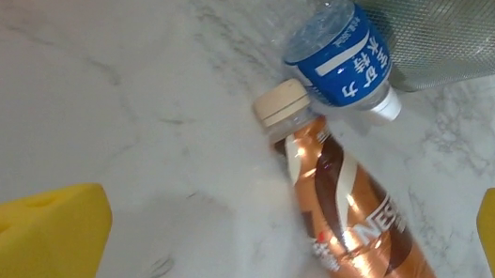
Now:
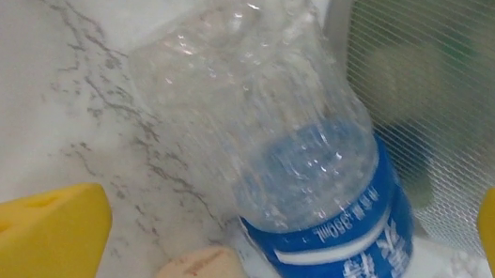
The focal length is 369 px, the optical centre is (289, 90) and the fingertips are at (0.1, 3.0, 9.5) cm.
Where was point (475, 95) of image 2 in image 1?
out of view
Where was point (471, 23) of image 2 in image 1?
out of view
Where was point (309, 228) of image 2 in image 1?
[329, 42]
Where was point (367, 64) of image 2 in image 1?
out of view
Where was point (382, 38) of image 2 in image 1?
out of view
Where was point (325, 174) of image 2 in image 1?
[328, 12]
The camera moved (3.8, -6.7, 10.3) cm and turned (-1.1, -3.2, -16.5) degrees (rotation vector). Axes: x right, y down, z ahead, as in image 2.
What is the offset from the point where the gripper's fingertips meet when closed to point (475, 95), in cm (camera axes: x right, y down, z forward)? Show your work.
In image 1: out of view, so can't triangulate
Depth by eye ~ 14.0 cm
Right of the camera = (x - centre x) * depth / focal length = (475 - 289) * 14.0 / 369 = 7.1 cm
Down from the camera = (y - centre y) * depth / focal length = (95 - 90) * 14.0 / 369 = 0.2 cm
From the fingertips = (right, down, depth) - fingertips = (7.1, 0.2, 14.0) - (0.1, 3.0, 9.5) = (7.0, -2.8, 4.5) cm
Between the fingers? no
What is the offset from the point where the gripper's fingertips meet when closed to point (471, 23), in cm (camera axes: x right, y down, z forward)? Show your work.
In image 1: out of view, so can't triangulate
Depth by eye ~ 14.2 cm
Right of the camera = (x - centre x) * depth / focal length = (471 - 289) * 14.2 / 369 = 7.0 cm
Down from the camera = (y - centre y) * depth / focal length = (23 - 90) * 14.2 / 369 = -2.6 cm
From the fingertips = (right, down, depth) - fingertips = (7.0, -2.6, 14.2) - (0.1, 3.0, 9.5) = (6.9, -5.6, 4.7) cm
Between the fingers? no
